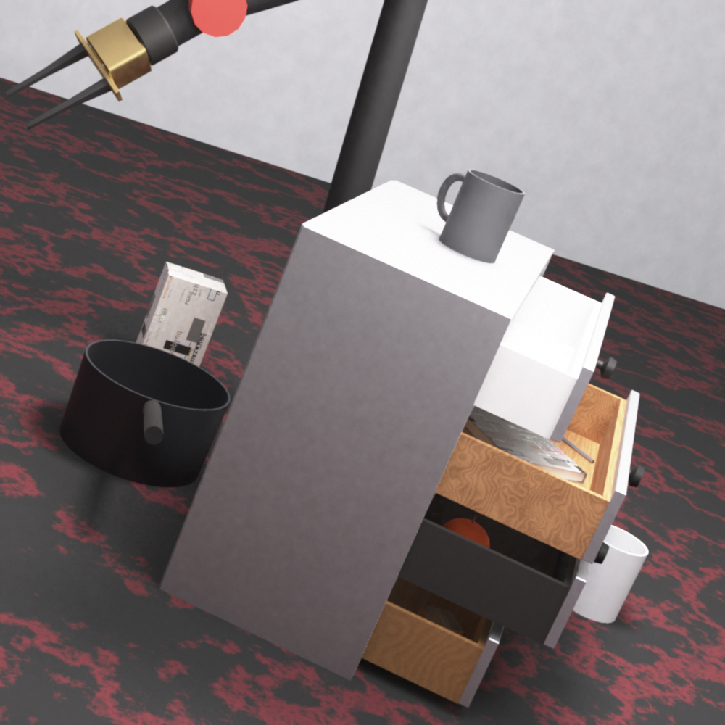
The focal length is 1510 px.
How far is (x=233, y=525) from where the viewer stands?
5.400 feet

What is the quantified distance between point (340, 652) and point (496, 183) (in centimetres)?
58.0

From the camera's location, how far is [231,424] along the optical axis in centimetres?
162.2

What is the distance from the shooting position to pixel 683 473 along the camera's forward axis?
2956mm

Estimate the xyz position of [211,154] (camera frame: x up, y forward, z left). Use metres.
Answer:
(0.566, 4.091, 0.411)

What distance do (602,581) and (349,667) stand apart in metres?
0.54

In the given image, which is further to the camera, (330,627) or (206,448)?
(206,448)

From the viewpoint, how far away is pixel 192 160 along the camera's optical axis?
12.841 ft

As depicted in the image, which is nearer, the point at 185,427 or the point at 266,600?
the point at 266,600

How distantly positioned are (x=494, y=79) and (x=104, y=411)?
2.77 meters

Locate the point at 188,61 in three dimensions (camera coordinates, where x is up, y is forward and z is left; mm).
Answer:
(819, 4095, 474)

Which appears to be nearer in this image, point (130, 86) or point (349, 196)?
point (349, 196)

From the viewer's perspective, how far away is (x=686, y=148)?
4.73 m

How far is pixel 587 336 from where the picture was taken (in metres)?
1.78

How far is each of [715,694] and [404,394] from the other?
2.418 ft

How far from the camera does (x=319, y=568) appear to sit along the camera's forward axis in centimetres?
163.5

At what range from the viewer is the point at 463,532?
1694mm

